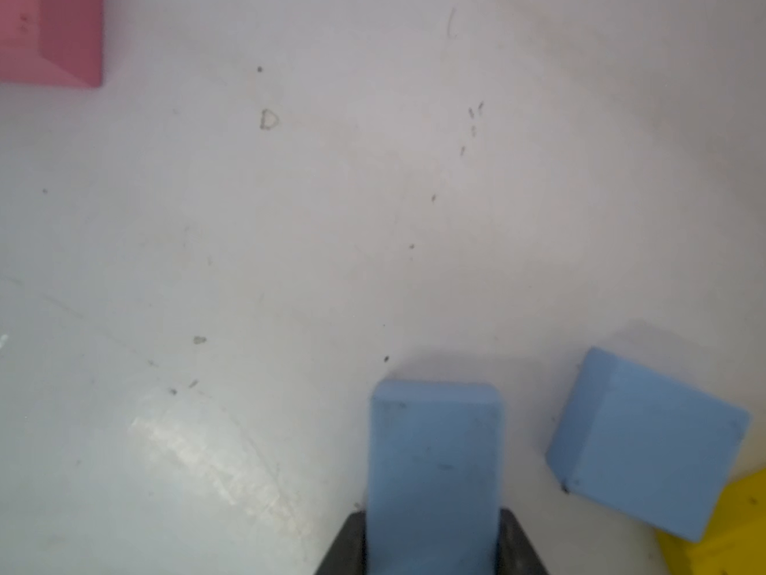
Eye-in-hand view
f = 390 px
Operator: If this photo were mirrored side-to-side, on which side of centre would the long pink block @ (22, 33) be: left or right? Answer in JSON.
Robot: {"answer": "right"}
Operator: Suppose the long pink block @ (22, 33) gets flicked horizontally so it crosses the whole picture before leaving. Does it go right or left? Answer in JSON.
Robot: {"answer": "right"}
